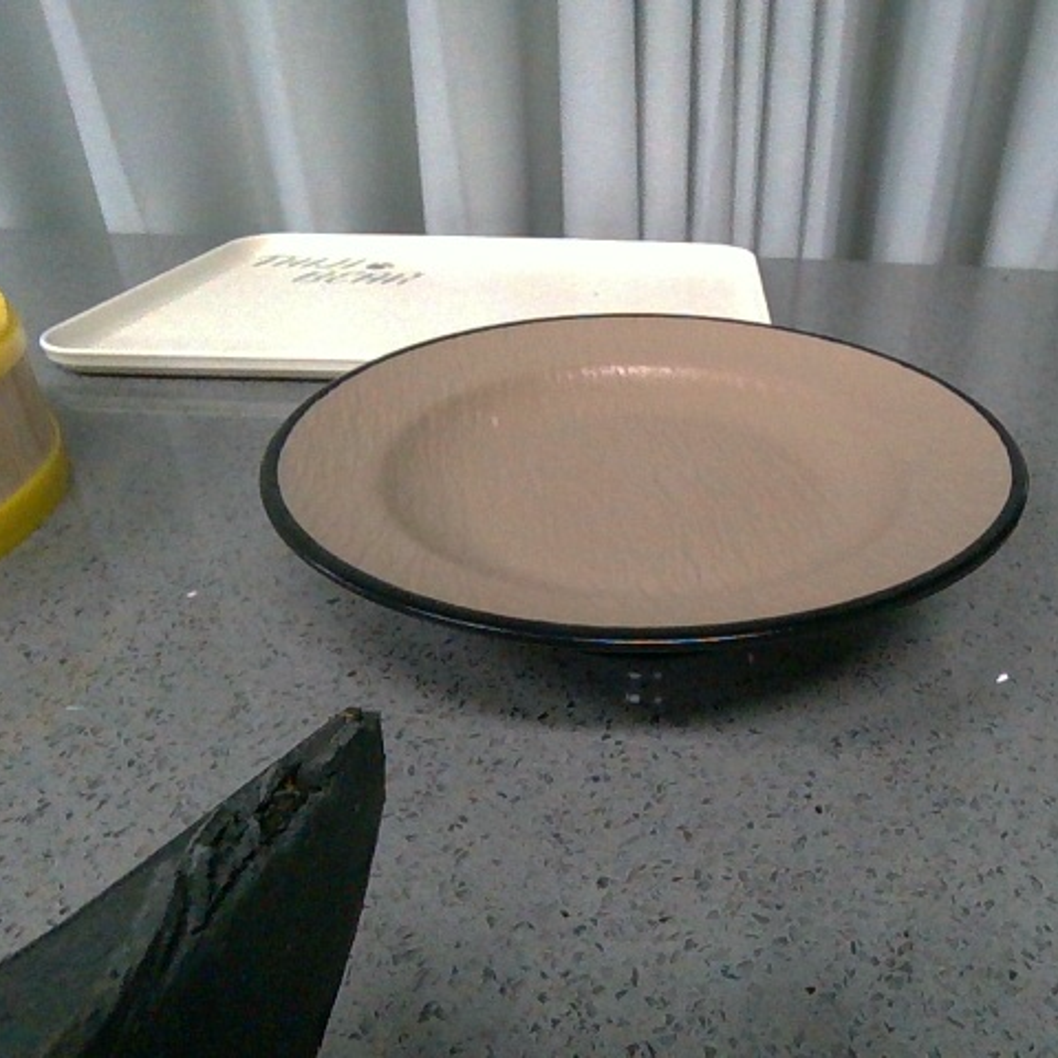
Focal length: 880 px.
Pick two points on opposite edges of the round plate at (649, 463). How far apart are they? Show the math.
True size: about 21.0 cm
Edge pixels: (261, 483), (1028, 483)
Size in the image = 1028 - 261 = 767 px
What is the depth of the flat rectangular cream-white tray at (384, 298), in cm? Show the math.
True size: about 39.0 cm
Edge pixels: (98, 306), (768, 306)
Size in the image = 768 - 98 = 670 px
Depth = focal length * true size / size in the image = 880 * 39.0 / 670 = 51.2 cm
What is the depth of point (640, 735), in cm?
22.4
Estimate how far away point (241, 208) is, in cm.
74.5
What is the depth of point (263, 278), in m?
0.595
